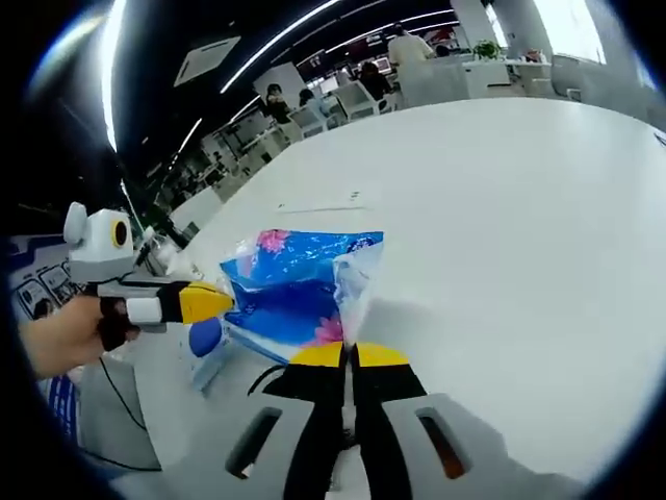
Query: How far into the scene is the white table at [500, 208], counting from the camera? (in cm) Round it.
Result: ~21cm
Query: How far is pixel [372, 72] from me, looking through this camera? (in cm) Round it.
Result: ~207cm
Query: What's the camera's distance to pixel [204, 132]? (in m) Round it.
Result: ~3.95m
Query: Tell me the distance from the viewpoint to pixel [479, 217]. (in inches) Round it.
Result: ~9in
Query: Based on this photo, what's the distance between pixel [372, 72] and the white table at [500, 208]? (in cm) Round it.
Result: ~279cm
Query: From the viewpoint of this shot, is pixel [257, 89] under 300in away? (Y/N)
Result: Y
